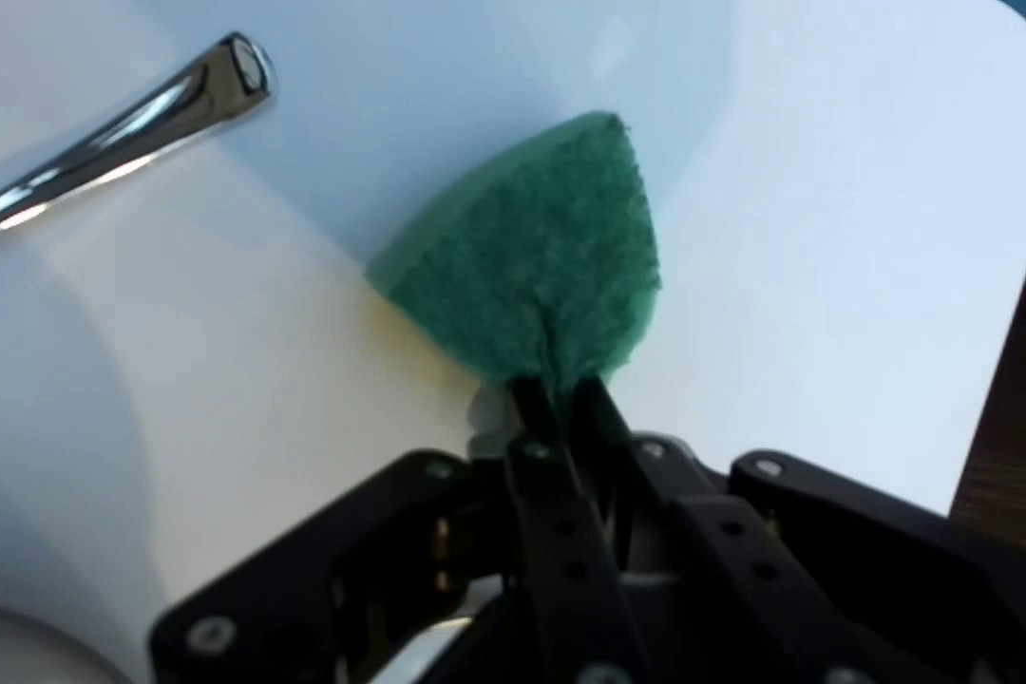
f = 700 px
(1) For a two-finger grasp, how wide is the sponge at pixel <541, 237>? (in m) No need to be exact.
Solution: 0.06
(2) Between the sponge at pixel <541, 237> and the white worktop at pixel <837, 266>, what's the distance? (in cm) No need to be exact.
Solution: 9
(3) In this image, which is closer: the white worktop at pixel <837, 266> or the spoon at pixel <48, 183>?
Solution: spoon
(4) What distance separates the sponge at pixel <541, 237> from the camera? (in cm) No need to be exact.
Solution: 17
